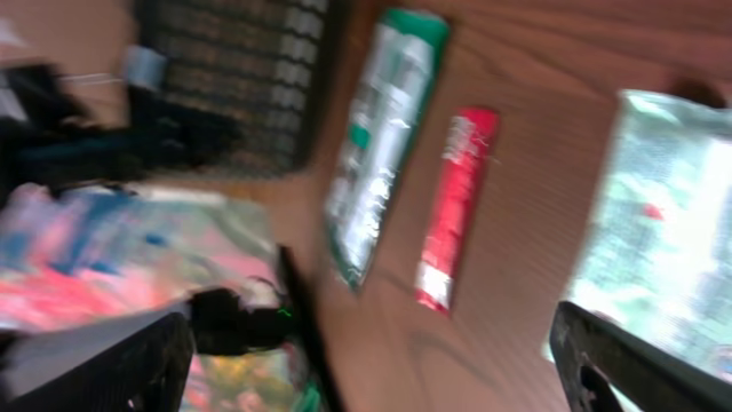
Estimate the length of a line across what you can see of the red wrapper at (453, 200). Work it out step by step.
Actual size ≈ 15.8 cm
Edges: (426, 304), (479, 107)
Apparent size = √((479 - 426)² + (304 - 107)²) = 204 px
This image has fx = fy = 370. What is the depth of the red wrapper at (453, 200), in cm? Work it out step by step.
Distance from the camera = focal length · actual size / apparent size = 370 · 15.8 / 204 = 28.7 cm
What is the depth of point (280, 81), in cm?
55.4
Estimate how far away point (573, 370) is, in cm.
8.6
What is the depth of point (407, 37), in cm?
34.4
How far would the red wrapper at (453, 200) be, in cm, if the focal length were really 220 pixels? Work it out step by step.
Distance from the camera = focal length · actual size / apparent size = 220 · 15.8 / 204 = 17.0 cm
